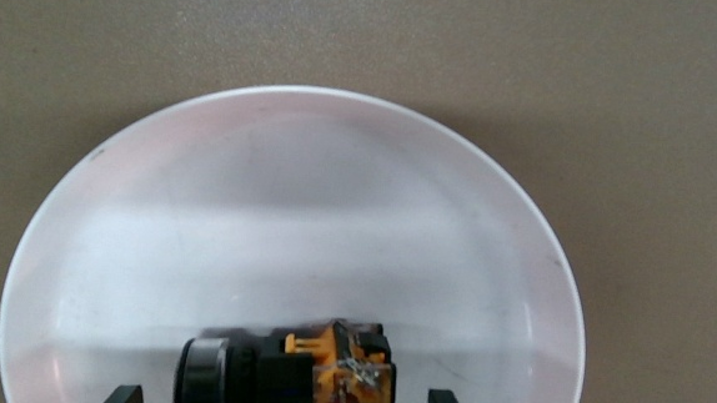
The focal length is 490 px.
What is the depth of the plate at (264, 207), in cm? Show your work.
Real span ≈ 17.3 cm
Edge pixels: (1, 305), (578, 302)
Span in the image = √((578 - 1)² + (305 - 302)²) = 577 px
Distance = focal length × real span / span in the image = 490 × 17.3 / 577 = 14.7 cm
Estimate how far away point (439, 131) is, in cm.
13.5
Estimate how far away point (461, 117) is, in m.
0.148
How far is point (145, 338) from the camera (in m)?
0.164
